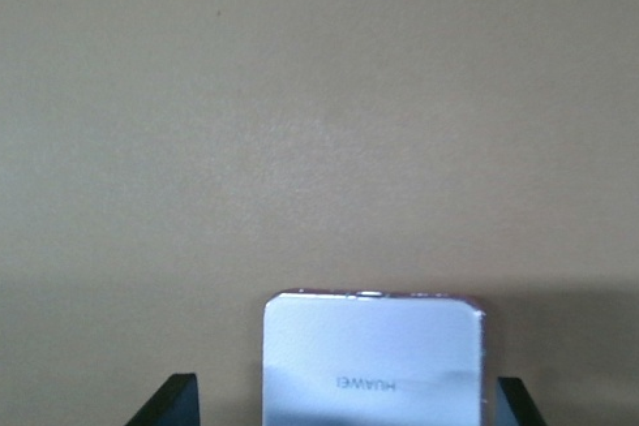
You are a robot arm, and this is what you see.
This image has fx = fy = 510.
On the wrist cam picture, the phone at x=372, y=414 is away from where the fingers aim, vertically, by 0.8 centimeters down.
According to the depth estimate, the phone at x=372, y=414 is 16.3 centimeters from the camera.
